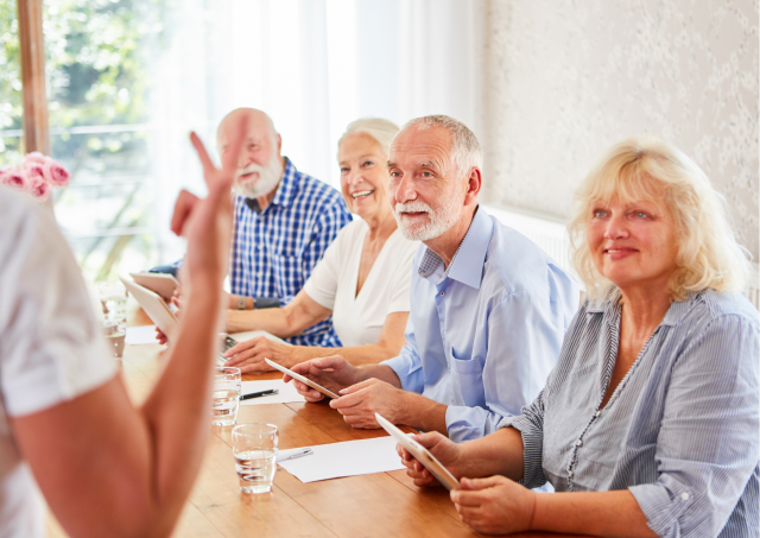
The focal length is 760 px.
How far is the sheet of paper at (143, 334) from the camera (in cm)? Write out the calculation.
Edge pixels: (125, 335), (156, 334)
Real size ≈ 10.5 cm
Size in pixels = √((156 - 125)² + (335 - 334)²) = 31 px
Depth = focal length × real size / size in pixels = 760 × 10.5 / 31 = 257.4 cm
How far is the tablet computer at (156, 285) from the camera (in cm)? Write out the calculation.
Edge pixels: (130, 274), (171, 299)
Real size ≈ 17.9 cm
Size in pixels = √((171 - 130)² + (299 - 274)²) = 48 px
Depth = focal length × real size / size in pixels = 760 × 17.9 / 48 = 283.4 cm
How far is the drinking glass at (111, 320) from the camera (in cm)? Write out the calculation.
Edge pixels: (111, 282), (120, 358)
Real size ≈ 28.2 cm
Size in pixels = √((120 - 111)² + (358 - 282)²) = 77 px
Depth = focal length × real size / size in pixels = 760 × 28.2 / 77 = 278.3 cm
